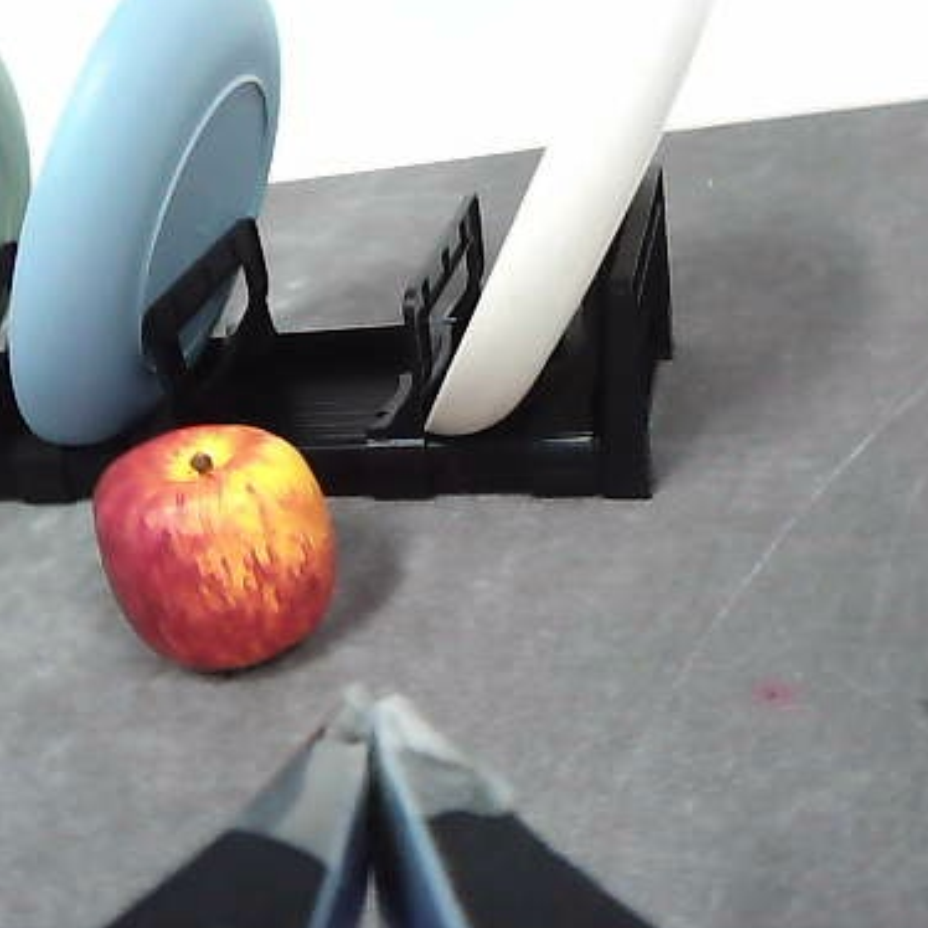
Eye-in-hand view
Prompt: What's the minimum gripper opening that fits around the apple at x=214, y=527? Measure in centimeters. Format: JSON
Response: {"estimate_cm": 6.7}

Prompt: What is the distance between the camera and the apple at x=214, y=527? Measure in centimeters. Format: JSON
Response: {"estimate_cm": 31.4}

